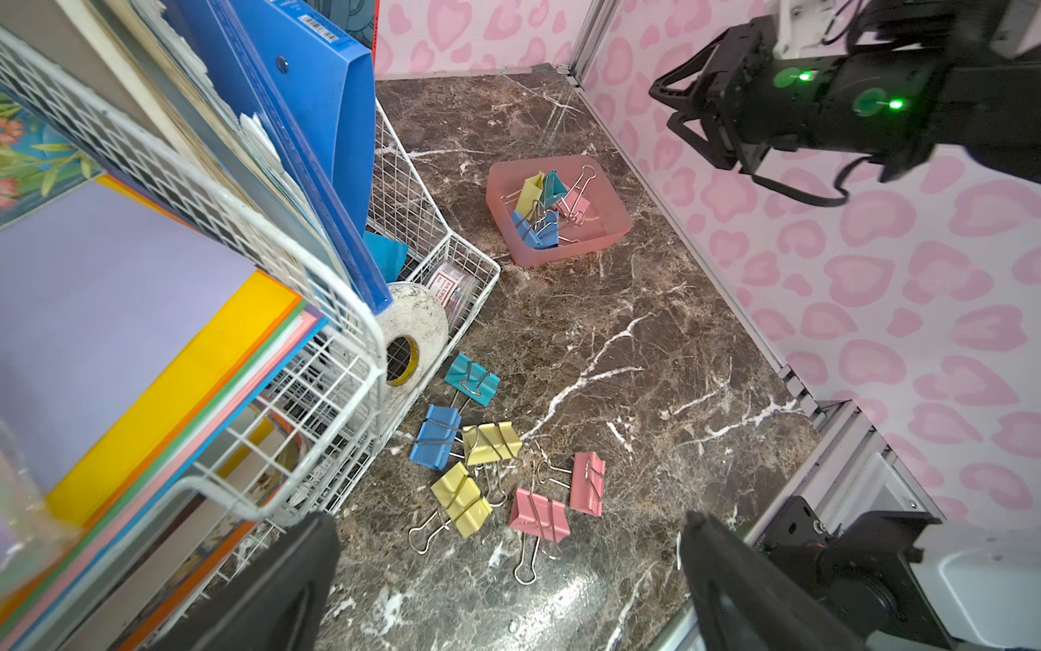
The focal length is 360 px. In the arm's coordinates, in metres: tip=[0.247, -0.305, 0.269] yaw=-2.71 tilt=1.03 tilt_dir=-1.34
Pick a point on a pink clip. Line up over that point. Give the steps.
Pink clip: pixel (538, 516)
Going straight down, the gripper lands at: (414, 545)
Gap right in the image ≈ 0.103 m
Gap up in the image ≈ 0.020 m
Image right, in the arm's axes = (cos(yaw), sin(yaw)) = (cos(-2.71), sin(-2.71)) = (-0.908, -0.418)
Image up, in the arm's axes = (-sin(yaw), cos(yaw)) = (0.418, -0.908)
Move = gap right × image right + gap up × image up = 0.103 × (-0.908, -0.418) + 0.020 × (0.418, -0.908) = (-0.085, -0.061) m
Goal = tip + move = (0.247, -0.305) + (-0.085, -0.061) = (0.162, -0.366) m
Distance to move = √((-0.085)² + (-0.061)²) = 0.105 m
Lined up before the move (within 0.02 m)? 0.105 ≥ 0.02, so no
